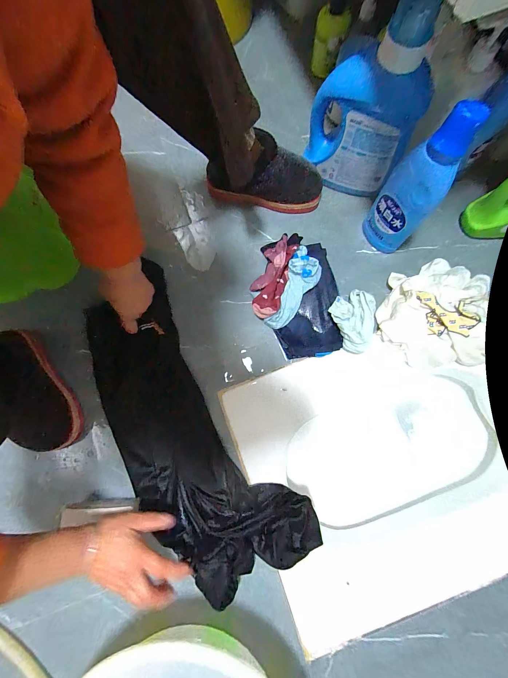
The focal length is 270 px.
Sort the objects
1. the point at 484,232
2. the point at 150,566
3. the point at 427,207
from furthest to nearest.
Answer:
the point at 484,232 > the point at 427,207 > the point at 150,566

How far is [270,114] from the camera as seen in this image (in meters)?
0.677

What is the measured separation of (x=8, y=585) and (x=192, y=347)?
1.239 ft

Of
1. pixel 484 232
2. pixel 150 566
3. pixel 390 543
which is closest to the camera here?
pixel 150 566

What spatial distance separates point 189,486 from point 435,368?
499 millimetres

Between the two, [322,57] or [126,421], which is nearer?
[126,421]

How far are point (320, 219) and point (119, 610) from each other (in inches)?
31.11

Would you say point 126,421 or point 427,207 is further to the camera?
point 126,421

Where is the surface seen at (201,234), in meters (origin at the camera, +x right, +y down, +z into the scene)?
(-0.115, -0.227, 0.587)

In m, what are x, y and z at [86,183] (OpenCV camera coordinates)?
(-0.163, -0.151, 0.262)

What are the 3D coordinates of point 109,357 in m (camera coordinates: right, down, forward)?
(-0.287, 0.037, 0.537)

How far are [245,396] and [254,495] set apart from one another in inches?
6.57

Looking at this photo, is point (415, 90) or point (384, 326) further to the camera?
point (384, 326)

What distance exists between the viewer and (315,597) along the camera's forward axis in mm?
439

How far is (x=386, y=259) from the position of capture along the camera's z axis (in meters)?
0.543

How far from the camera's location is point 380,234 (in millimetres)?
503

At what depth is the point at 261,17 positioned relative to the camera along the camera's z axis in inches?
24.68

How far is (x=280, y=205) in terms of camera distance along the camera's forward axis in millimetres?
551

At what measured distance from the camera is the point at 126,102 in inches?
21.76

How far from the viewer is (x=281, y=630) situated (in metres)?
0.429

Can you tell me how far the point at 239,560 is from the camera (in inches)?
16.34

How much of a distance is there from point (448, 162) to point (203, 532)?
64.0 cm

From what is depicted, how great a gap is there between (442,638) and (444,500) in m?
0.194
